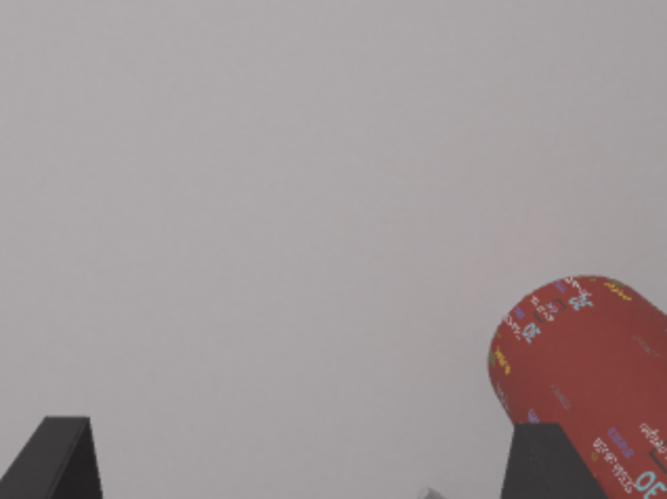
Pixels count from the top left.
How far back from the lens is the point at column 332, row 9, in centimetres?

20.5cm

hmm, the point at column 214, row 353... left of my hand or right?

left

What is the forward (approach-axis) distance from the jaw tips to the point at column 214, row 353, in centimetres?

10.1cm

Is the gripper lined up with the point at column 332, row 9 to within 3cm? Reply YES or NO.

NO

